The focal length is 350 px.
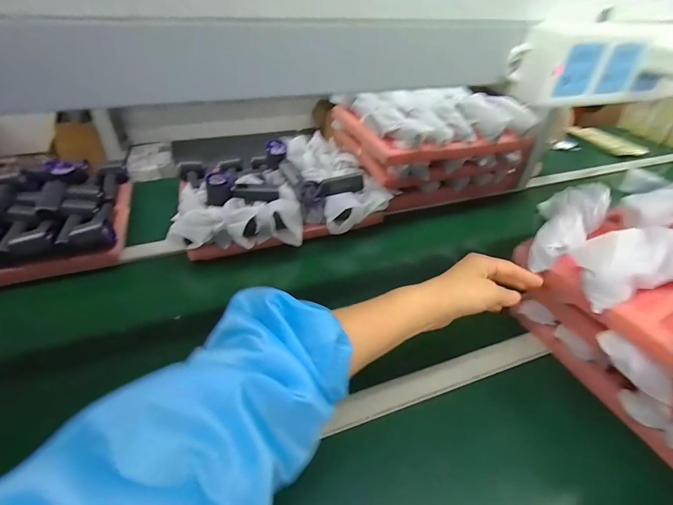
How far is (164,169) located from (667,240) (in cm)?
278.1

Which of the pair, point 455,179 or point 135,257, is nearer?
point 135,257

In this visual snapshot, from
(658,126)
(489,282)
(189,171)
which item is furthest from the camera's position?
(658,126)

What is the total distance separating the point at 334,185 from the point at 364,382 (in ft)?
1.426

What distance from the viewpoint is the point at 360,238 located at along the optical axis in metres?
0.830

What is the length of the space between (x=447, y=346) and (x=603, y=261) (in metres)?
0.233

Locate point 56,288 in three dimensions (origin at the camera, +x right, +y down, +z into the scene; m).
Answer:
(-0.536, 0.069, 0.660)

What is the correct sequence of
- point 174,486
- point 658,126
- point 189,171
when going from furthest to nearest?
point 658,126 > point 189,171 > point 174,486

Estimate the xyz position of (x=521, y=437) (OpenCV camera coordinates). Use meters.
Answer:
(0.338, 0.340, 0.633)

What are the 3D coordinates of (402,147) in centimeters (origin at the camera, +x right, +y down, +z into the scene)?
(15.2, -24.2, 79.7)

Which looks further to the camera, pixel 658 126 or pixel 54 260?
pixel 658 126

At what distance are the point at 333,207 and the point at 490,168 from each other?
1.506 feet

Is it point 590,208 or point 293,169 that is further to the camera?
point 293,169

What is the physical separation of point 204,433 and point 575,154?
60.02 inches

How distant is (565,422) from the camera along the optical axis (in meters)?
0.603

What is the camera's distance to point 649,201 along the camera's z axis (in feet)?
1.843

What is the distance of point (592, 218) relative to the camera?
49.9 cm

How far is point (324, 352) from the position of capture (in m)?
0.247

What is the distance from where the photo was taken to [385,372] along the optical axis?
0.501m

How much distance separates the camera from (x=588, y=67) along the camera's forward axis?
25.0cm

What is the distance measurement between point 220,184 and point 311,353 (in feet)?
1.864

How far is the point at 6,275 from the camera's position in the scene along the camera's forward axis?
0.586 meters

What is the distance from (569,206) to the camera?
0.502 metres
